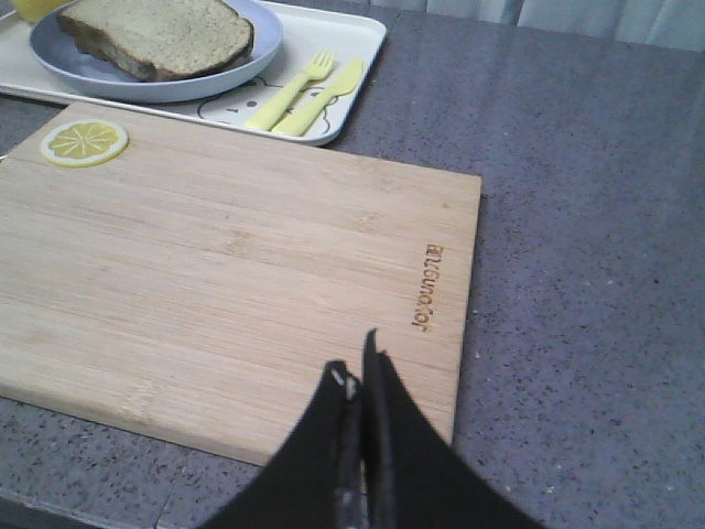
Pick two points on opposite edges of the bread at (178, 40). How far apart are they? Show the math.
Real size ≈ 15.4 cm
Opposite edges: (75, 40), (252, 40)
Apparent size = 252 - 75 = 177 px
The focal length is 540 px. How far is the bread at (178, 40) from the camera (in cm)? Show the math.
Distance = focal length * real size / apparent size = 540 * 15.4 / 177 = 47.0 cm
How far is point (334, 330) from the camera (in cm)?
29.1
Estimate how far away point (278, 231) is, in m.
0.35
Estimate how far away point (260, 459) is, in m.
0.25
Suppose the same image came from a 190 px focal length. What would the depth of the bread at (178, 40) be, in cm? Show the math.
Distance = focal length * real size / apparent size = 190 * 15.4 / 177 = 16.5 cm
